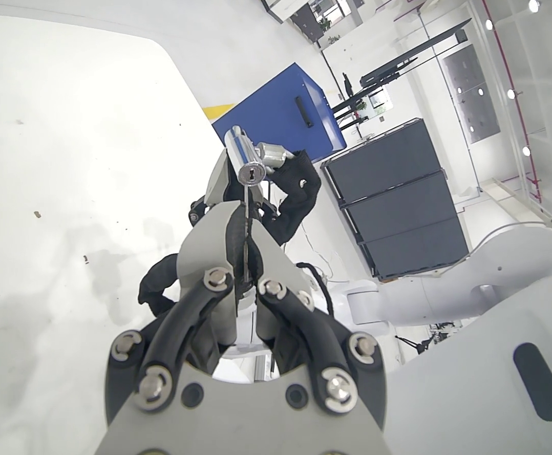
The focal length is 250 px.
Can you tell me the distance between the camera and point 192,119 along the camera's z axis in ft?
2.041

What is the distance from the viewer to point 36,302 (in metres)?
0.239

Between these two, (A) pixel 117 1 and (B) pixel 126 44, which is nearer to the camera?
(B) pixel 126 44

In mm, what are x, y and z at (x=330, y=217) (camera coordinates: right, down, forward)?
(790, -143, 3690)

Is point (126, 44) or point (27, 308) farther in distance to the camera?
point (126, 44)

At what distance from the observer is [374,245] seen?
420.5 cm

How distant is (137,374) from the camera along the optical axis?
0.062 m

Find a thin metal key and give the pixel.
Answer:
(246, 201)

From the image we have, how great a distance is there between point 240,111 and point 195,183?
0.741 meters

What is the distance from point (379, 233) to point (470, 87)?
373.0 cm

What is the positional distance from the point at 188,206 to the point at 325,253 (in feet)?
8.717

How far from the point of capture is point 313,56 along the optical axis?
18.369 ft

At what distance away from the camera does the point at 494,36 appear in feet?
15.008

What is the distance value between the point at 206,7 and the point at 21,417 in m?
3.562

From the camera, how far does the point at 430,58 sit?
4608 millimetres

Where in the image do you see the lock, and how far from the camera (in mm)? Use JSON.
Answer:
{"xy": [246, 158], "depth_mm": 165}

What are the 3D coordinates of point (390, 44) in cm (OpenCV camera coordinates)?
(255.9, -404.3, 543.0)

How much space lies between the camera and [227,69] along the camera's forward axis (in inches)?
95.75

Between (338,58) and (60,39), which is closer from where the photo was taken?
(60,39)
